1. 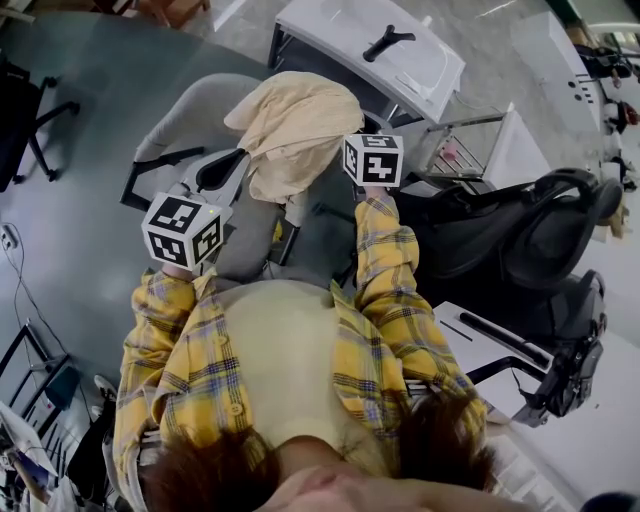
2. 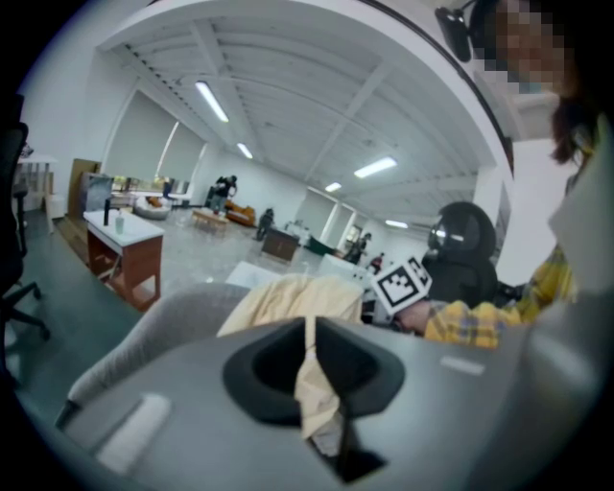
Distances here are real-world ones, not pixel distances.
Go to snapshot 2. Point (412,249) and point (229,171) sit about 7.33 meters from each other.
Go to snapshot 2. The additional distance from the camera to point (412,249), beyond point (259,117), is 2.03 meters.
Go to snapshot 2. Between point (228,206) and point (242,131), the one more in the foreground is point (242,131).
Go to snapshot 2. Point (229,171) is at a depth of 4.82 meters.
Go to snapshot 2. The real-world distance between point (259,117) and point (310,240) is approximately 4.06 meters.
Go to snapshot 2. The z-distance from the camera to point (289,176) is 5.08 meters.
